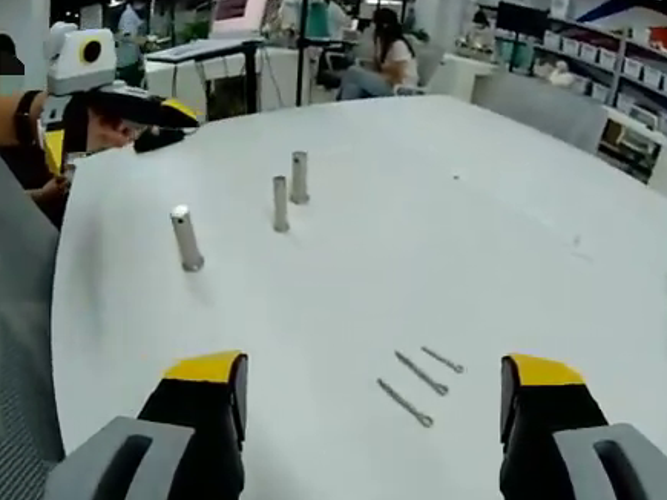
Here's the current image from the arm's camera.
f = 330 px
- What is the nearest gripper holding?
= Nothing, its jaws are open and empty
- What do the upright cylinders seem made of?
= Silvery metal
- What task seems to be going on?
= Probably fitting cotter pins into upright pins
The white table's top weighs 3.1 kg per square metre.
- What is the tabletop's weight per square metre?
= The tabletop weighs 3.1 kg per square metre.
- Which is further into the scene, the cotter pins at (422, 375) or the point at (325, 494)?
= cotter pins at (422, 375)
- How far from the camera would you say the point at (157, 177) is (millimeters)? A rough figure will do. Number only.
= 458
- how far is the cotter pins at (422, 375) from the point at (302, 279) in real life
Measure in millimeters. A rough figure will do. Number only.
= 139
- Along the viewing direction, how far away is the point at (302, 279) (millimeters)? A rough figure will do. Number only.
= 304
